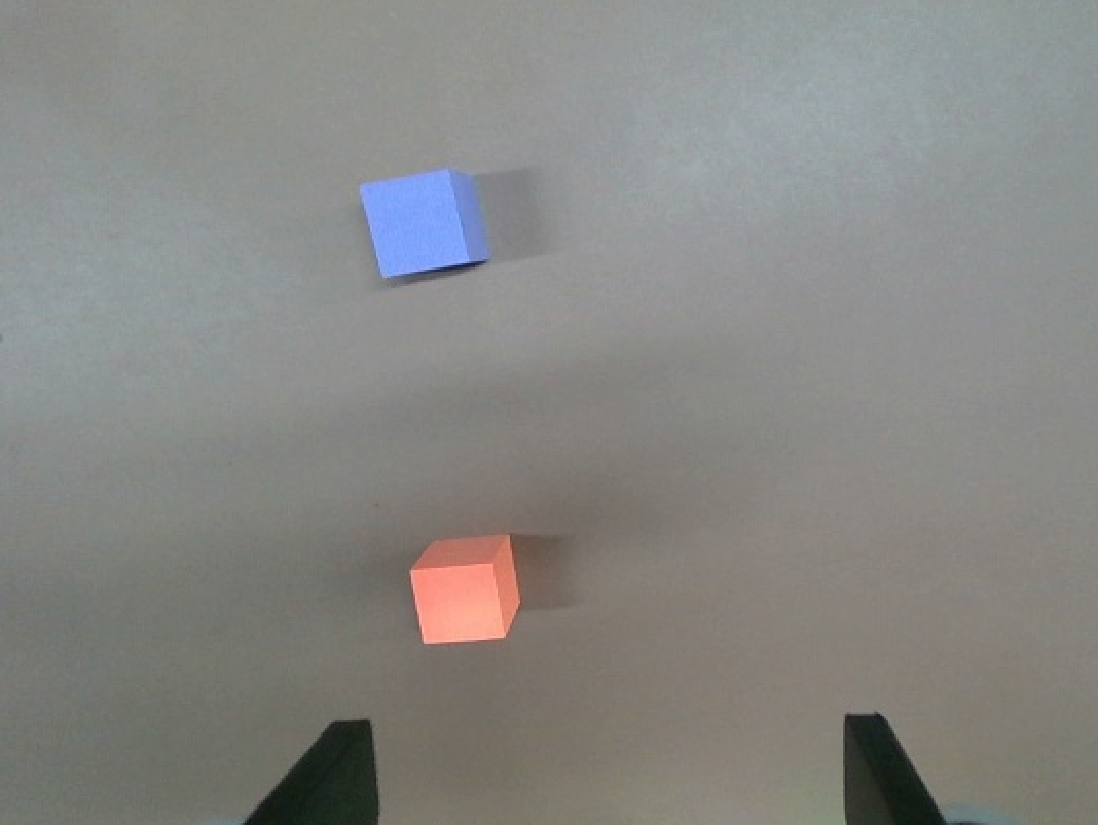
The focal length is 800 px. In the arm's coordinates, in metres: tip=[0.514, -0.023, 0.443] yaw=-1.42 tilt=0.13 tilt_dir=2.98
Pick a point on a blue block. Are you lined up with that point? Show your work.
Blue block: pixel (426, 229)
Going straight down, the gripper lands at: (665, 377)
Gap right in the picture ≈ -0.151 m
Gap up in the picture ≈ 0.108 m
Picture right, in the arm's axes = (cos(yaw), sin(yaw)) = (cos(-1.42), sin(-1.42)) = (0.150, -0.989)
Picture up, in the arm's axes = (-sin(yaw), cos(yaw)) = (0.989, 0.150)
Move = gap right × picture right + gap up × picture up = -0.151 × (0.150, -0.989) + 0.108 × (0.989, 0.150) = (0.084, 0.166) m
Target = tip + move = (0.514, -0.023) + (0.084, 0.166) = (0.598, 0.143) m
Distance to move = √(0.084² + 0.166²) = 0.186 m
Lined up (within 0.02 m)? 0.186 ≥ 0.02, so no
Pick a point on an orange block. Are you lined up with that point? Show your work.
Orange block: pixel (463, 579)
Going straight down, the gripper lands at: (665, 377)
Gap right in the picture ≈ -0.147 m
Gap up in the picture ≈ -0.137 m
Picture right, in the arm's axes = (cos(yaw), sin(yaw)) = (cos(-1.42), sin(-1.42)) = (0.150, -0.989)
Picture up, in the arm's axes = (-sin(yaw), cos(yaw)) = (0.989, 0.150)
Move = gap right × picture right + gap up × picture up = -0.147 × (0.150, -0.989) + (-0.137) × (0.989, 0.150) = (-0.158, 0.125) m
Target = tip + move = (0.514, -0.023) + (-0.158, 0.125) = (0.356, 0.102) m
Distance to move = √((-0.158)² + 0.125²) = 0.201 m
Lined up (within 0.02 m)? 0.201 ≥ 0.02, so no
